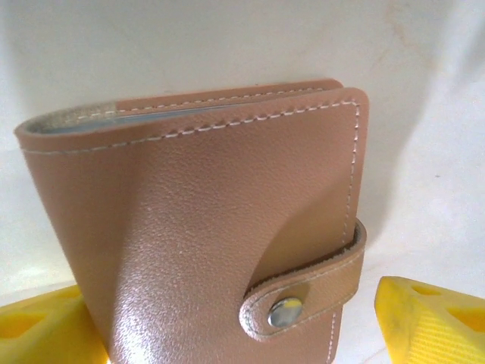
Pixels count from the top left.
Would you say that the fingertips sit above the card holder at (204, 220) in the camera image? no
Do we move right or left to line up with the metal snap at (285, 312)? right
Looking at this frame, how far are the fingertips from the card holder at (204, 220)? roughly 0.040m
